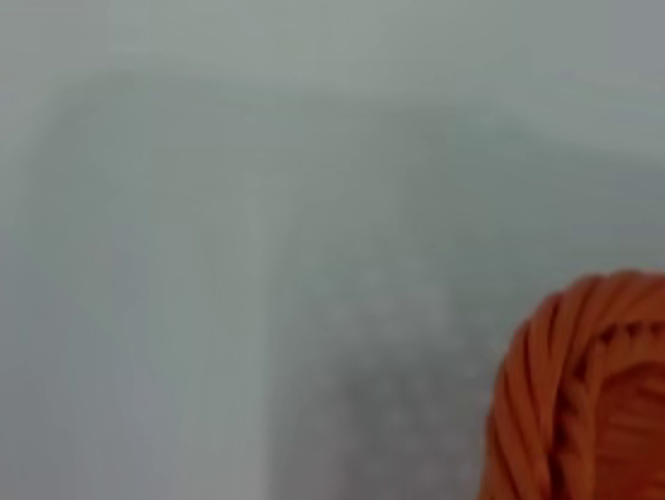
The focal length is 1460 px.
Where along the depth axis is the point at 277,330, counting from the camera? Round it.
30 cm.
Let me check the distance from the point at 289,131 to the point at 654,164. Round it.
10 cm.
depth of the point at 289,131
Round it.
32 cm.
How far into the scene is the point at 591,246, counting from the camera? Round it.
35 cm.
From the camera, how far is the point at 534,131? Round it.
36 cm.
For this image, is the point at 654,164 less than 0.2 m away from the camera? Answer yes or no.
No.
